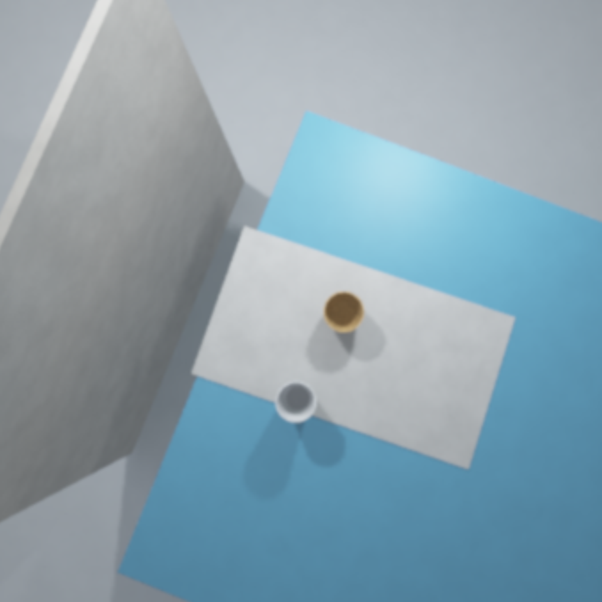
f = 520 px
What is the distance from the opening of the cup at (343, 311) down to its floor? 60 mm
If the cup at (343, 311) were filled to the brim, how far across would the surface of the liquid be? 76 mm
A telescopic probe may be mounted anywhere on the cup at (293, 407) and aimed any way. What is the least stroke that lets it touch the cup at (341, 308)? 120 mm
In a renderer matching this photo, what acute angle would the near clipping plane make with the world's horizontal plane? 6°
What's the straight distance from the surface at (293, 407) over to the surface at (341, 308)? 230 mm
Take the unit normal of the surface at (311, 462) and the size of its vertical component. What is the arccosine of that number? 0°
